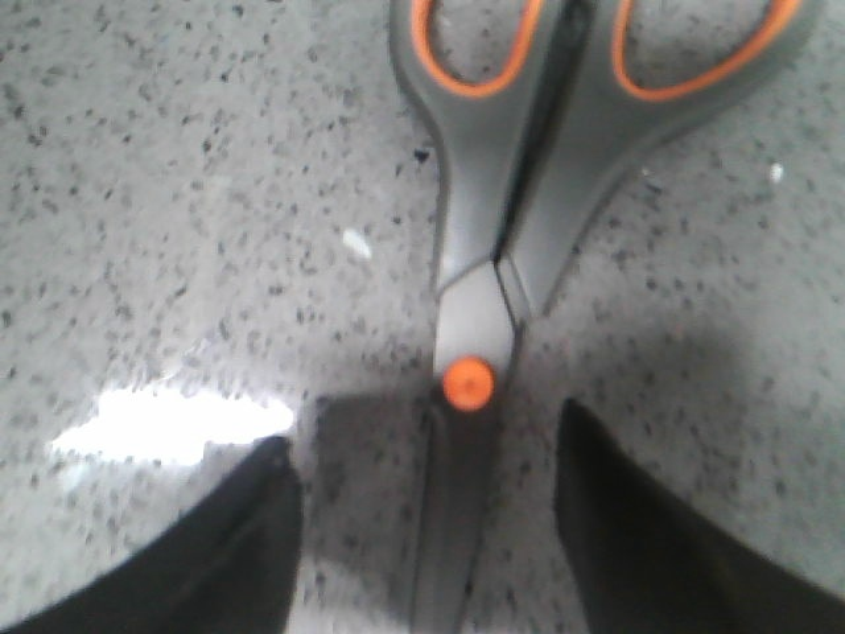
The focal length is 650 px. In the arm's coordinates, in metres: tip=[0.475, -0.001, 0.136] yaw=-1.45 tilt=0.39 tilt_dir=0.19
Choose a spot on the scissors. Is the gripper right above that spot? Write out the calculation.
Scissors: at (535, 141)
Where the gripper would land: (436, 464)
Offset right in the picture ≈ 0.021 m
Offset up in the picture ≈ 0.063 m
Picture right, in the arm's axes = (cos(yaw), sin(yaw)) = (cos(-1.45), sin(-1.45)) = (0.121, -0.993)
Picture up, in the arm's axes = (-sin(yaw), cos(yaw)) = (0.993, 0.121)
Move = offset right · picture right + offset up · picture up = 0.021 · (0.121, -0.993) + 0.063 · (0.993, 0.121) = (0.065, -0.013) m
Target = tip + move = (0.475, -0.001) + (0.065, -0.013) = (0.540, -0.014) m
Length of the move = √(0.065² + (-0.013)²) = 0.066 m
Lined up (within 0.02 m)? 0.066 ≥ 0.02, so no
